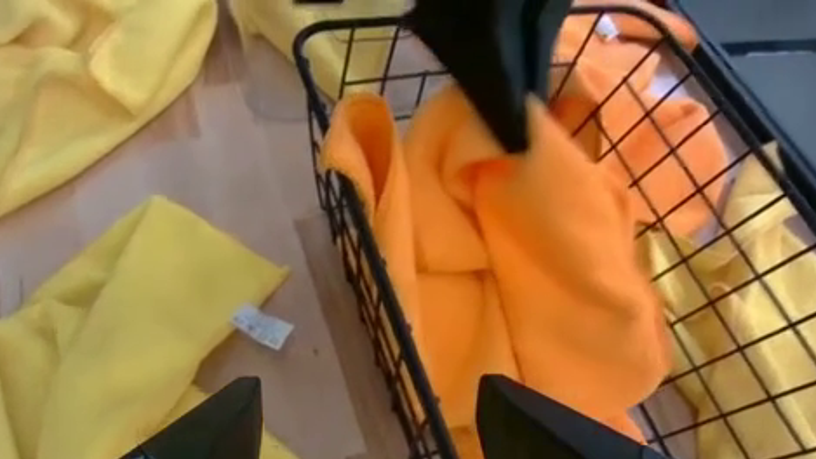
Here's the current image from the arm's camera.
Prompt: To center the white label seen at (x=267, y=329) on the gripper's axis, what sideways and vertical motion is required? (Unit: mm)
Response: The sideways and vertical offset from the gripper's axis to the white label seen at (x=267, y=329) is 45 mm to the left and 65 mm down.

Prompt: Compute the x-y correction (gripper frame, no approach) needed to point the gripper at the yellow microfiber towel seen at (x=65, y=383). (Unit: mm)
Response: To center the yellow microfiber towel seen at (x=65, y=383) on the tool axis, the gripper moves 137 mm to the left and 73 mm down.

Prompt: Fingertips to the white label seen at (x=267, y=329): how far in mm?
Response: About 208 mm from the white label seen at (x=267, y=329).

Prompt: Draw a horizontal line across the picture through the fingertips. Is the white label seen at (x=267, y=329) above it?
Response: Yes.

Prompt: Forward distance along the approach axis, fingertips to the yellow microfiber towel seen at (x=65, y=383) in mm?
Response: 144 mm.

